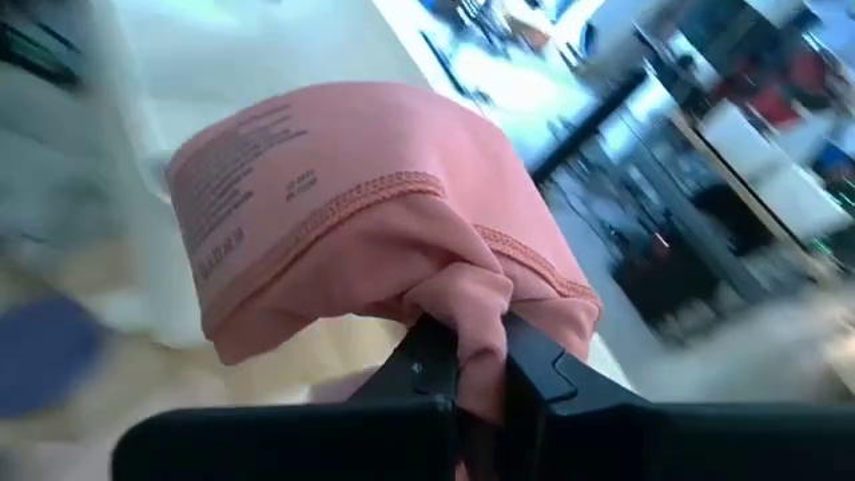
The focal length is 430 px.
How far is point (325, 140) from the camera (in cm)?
11.2
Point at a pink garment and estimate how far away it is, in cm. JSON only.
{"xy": [361, 207], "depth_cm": 9.6}
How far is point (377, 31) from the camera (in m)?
0.548
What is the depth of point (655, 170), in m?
2.994
